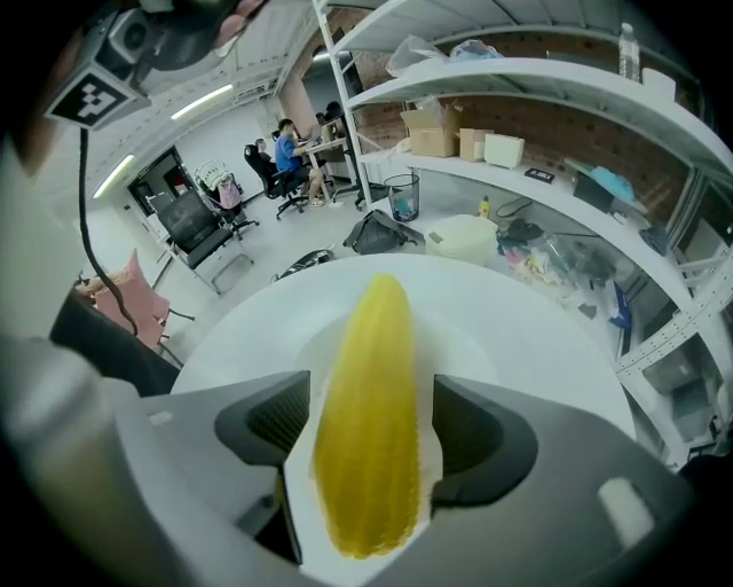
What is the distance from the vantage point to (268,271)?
1449mm

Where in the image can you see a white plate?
(474, 347)

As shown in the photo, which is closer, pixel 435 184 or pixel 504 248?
pixel 504 248

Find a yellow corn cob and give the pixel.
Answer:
[367, 424]

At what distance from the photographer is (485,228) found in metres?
0.60

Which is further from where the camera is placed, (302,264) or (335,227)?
(335,227)

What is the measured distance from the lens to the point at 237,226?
7.288ft

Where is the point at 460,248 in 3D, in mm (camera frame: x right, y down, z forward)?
(331, -151, 567)

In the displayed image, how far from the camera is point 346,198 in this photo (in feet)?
6.96

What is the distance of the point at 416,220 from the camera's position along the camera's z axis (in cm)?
109.4

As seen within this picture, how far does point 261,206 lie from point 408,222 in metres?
3.46

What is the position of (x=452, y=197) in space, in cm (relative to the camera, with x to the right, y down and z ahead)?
(67.8, -74.2, 120.9)

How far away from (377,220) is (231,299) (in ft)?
4.70

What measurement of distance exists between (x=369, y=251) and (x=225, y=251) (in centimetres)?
218.7

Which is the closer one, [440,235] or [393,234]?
[440,235]

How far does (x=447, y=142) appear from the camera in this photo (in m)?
0.62

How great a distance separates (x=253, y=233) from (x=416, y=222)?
2.31 m

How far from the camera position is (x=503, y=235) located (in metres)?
0.80

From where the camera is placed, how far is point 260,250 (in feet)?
5.78
